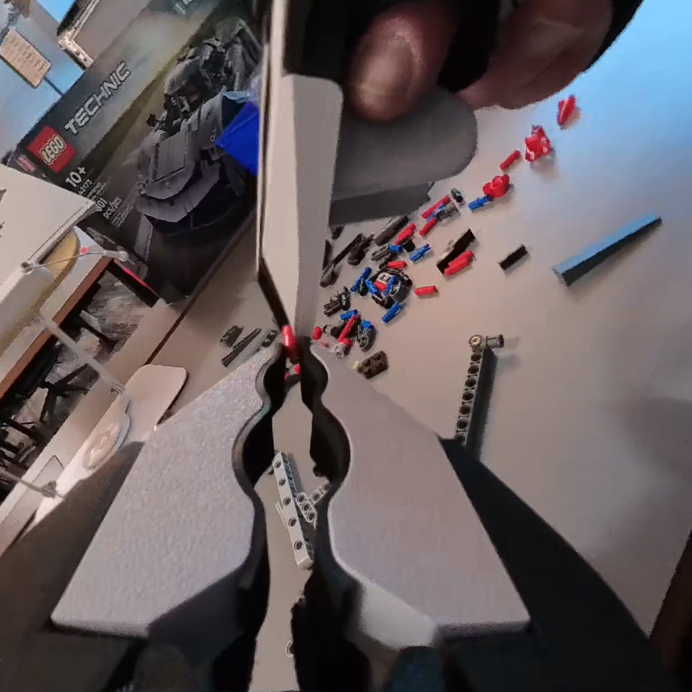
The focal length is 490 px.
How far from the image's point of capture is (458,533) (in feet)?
0.247

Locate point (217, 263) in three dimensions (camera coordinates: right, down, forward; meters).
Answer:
(-0.188, -0.111, 0.690)

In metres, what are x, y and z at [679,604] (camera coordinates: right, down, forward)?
(0.102, 0.081, 0.155)

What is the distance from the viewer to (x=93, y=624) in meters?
0.056

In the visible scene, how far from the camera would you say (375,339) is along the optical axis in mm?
336

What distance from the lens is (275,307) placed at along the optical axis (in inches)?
5.88

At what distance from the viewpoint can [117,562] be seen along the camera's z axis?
0.065m

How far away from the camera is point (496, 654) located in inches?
2.30

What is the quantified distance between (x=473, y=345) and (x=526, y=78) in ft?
0.405

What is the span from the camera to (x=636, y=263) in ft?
0.810

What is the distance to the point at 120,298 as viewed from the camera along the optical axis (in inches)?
188.16

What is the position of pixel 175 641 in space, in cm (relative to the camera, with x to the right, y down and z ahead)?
(-2.3, 3.9, 5.8)

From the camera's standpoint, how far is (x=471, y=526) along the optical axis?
0.251 feet
